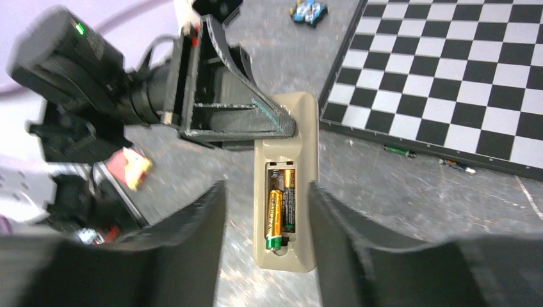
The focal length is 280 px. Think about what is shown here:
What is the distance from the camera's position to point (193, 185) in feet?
1.675

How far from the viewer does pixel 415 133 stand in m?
0.384

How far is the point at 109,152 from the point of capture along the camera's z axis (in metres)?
0.294

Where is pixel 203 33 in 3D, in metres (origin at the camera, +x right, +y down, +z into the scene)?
(-0.053, -0.098, 0.223)

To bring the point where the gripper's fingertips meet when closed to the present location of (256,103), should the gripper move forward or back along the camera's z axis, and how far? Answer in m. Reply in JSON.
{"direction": "forward", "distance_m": 0.057}

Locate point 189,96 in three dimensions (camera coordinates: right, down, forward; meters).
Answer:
(-0.063, -0.045, 0.215)

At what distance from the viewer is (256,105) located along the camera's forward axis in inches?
8.12

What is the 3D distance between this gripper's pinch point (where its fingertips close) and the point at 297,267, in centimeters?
8.0

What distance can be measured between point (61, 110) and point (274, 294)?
339 millimetres

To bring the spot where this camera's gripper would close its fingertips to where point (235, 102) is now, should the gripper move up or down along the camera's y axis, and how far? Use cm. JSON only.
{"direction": "up", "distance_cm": 5.7}

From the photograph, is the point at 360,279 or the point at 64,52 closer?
the point at 360,279

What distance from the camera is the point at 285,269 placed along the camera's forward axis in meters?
0.196

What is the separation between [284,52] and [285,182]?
0.420m

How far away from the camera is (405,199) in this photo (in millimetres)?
378

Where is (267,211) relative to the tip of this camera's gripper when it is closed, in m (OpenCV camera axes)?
(0.000, 0.025, 0.055)

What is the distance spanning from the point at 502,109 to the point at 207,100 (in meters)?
0.378

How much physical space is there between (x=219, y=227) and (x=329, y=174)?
32.5 cm

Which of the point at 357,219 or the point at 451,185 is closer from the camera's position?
the point at 357,219

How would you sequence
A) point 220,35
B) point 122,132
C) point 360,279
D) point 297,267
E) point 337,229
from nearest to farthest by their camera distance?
point 360,279
point 337,229
point 297,267
point 220,35
point 122,132

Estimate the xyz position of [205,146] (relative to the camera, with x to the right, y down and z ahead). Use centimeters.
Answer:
(-5.7, -0.7, 24.5)

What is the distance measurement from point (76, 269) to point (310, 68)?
0.522m

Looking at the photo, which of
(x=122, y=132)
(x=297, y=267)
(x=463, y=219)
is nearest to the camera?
(x=297, y=267)

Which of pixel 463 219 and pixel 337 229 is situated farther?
pixel 463 219

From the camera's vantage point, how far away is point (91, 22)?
603mm

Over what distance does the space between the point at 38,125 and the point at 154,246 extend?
0.918ft

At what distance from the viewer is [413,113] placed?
1.298 feet

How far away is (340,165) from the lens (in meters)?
0.427
